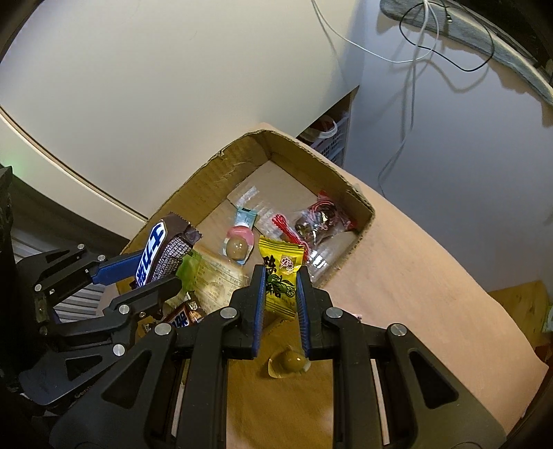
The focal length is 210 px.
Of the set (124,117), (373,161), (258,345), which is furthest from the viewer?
(373,161)

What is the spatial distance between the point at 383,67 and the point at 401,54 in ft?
0.244

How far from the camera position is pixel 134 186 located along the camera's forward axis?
23.8cm

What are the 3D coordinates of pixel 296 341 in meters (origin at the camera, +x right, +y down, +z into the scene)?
(0.020, 0.129, 0.197)

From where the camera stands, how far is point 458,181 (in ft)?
1.496

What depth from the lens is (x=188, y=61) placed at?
181 mm

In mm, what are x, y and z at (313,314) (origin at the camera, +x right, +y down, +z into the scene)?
(14, 39, 79)

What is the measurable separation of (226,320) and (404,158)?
0.715 meters

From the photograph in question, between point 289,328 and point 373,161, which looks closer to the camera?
point 289,328

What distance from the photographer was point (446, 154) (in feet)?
1.437

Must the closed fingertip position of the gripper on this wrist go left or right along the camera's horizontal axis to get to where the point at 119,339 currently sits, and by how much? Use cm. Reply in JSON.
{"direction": "left", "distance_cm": 8.4}

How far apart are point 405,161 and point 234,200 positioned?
60.3 centimetres

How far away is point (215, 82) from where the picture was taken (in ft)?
0.756

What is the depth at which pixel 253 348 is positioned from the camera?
0.065 metres

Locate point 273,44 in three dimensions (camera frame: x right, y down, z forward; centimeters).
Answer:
(-0.6, -26.2, 24.2)

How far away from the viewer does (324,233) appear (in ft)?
0.638

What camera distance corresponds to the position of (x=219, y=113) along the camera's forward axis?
0.896 feet

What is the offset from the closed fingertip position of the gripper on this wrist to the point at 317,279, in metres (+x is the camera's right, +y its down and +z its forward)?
(0.041, 0.027, 0.084)

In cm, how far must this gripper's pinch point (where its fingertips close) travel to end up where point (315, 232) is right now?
7.3

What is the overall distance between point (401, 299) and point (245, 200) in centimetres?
21.9

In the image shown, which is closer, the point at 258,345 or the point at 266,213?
the point at 258,345

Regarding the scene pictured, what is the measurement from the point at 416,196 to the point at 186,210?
0.755 meters

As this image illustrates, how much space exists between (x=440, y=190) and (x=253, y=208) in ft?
2.084

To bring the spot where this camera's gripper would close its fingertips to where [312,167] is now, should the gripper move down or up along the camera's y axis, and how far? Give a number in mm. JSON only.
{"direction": "up", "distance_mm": 90}

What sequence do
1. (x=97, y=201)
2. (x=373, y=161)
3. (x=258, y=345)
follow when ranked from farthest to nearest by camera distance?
(x=373, y=161) > (x=97, y=201) > (x=258, y=345)

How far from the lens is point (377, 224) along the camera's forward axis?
0.743ft
